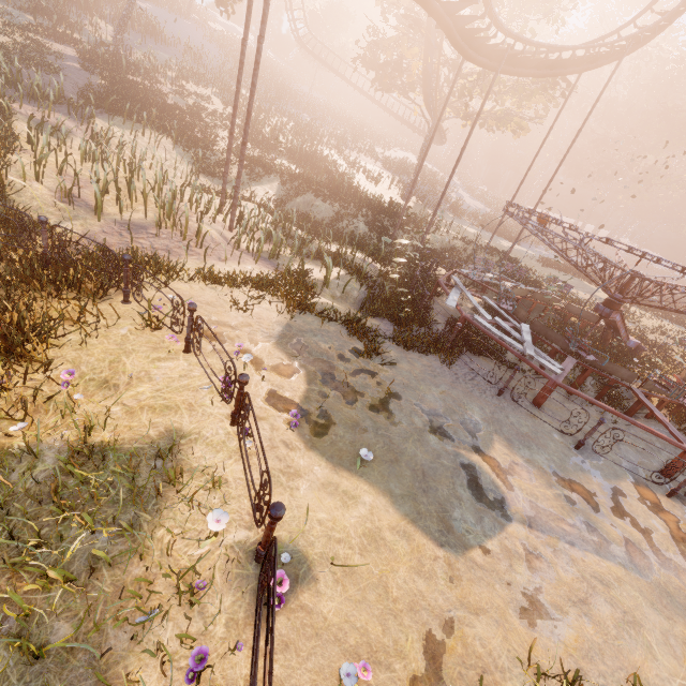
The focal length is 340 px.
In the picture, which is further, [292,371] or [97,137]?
[97,137]

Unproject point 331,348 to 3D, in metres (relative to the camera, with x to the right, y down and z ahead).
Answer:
(-0.27, 0.14, 8.18)

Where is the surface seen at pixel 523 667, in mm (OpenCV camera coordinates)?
(1983, 3560, 3766)

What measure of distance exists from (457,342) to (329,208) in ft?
43.7

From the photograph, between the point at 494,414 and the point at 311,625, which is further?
the point at 494,414

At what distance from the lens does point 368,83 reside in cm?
7756

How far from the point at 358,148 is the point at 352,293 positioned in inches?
1333

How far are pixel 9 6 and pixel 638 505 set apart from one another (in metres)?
40.4

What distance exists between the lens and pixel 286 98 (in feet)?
133

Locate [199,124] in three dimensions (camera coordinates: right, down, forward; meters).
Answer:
(-9.41, -14.34, 22.55)

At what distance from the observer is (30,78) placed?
14617mm

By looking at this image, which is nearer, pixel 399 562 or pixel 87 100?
pixel 399 562

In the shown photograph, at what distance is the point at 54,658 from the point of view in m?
2.81

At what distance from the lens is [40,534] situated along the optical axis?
339 centimetres

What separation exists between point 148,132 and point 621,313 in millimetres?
23128

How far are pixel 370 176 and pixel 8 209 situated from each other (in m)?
27.4

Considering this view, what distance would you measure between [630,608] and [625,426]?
23.0 ft

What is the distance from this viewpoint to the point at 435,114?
26422 mm

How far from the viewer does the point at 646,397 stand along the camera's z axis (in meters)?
10.2

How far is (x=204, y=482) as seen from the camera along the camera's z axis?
14.2 feet

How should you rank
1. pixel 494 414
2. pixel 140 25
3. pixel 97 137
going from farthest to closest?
pixel 140 25
pixel 97 137
pixel 494 414

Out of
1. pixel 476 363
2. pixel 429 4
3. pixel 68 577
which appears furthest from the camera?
pixel 429 4

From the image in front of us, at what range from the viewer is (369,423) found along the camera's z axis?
20.9 ft
